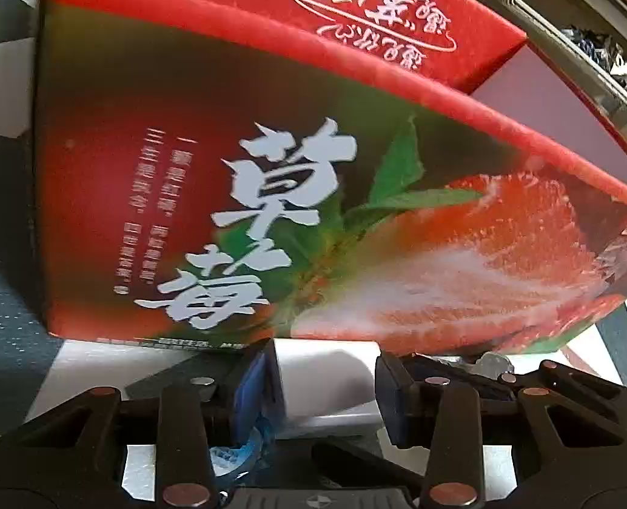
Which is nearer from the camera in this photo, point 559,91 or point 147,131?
point 147,131

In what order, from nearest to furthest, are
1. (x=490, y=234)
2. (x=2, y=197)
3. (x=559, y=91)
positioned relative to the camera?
(x=490, y=234) < (x=2, y=197) < (x=559, y=91)

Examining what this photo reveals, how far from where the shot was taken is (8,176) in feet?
0.580

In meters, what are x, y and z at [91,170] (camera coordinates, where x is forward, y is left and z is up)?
(0.092, 0.050, 0.019)

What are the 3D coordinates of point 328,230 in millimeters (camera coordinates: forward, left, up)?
(124, -4, 7)

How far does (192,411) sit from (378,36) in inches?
11.77

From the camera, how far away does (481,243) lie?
0.144 m

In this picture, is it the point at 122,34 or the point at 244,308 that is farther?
the point at 244,308

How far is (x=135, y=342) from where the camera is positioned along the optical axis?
155mm

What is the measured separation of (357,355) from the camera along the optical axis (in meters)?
0.171

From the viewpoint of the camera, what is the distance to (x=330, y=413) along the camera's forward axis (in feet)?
0.499

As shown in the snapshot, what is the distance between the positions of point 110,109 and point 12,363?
0.356 ft

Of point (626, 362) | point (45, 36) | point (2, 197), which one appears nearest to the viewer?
point (45, 36)

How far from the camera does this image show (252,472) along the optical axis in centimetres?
14.6

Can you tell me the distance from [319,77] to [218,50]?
2.1 cm

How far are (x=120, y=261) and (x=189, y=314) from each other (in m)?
0.035

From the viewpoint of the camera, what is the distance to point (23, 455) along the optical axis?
0.061 meters

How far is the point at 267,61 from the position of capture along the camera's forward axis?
8.1 cm

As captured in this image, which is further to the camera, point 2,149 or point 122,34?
point 2,149

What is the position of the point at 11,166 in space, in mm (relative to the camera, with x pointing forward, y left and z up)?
(180, 145, 42)

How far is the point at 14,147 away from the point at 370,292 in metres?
0.185

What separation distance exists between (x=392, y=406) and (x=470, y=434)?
4.2 centimetres

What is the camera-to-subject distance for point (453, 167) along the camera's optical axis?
0.372 feet
